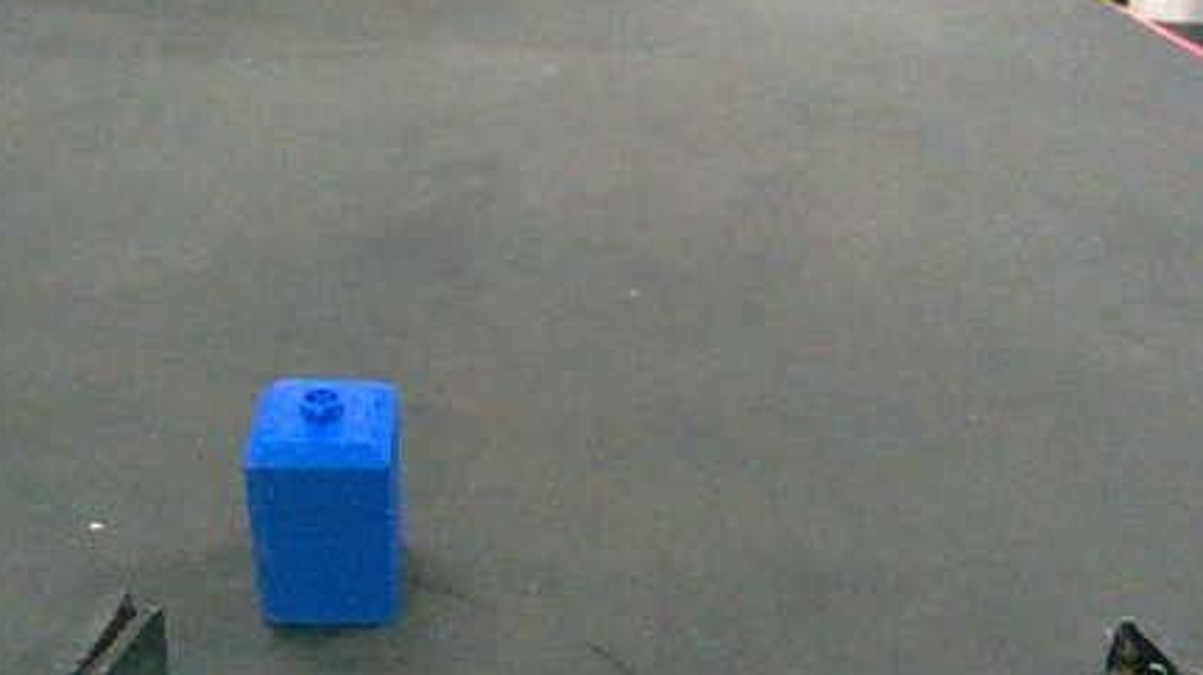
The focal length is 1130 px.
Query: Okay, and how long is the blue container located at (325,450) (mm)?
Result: I make the blue container located at (325,450) about 84 millimetres.
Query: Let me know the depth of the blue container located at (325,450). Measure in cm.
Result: That's 35.2 centimetres.
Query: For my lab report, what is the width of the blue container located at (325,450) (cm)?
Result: Something like 4.7 centimetres.
